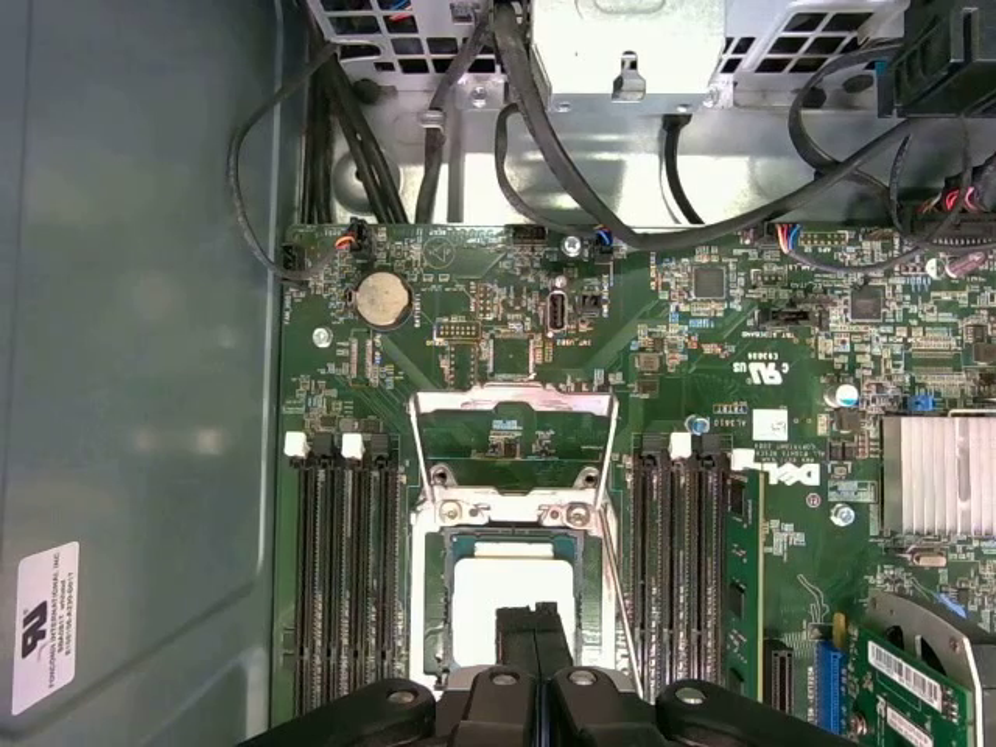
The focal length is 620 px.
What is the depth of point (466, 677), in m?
0.110
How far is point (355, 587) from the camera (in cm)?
22.8
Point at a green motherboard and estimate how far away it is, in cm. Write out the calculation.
Pixel: (710, 392)
Opposite edges: (277, 476), (893, 489)
Apparent size = sqrt((893 - 277)^2 + (489 - 476)^2) = 616 px
Real size ≈ 22.7 cm
Depth = focal length * real size / apparent size = 620 * 22.7 / 616 = 22.8 cm
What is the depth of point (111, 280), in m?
0.143
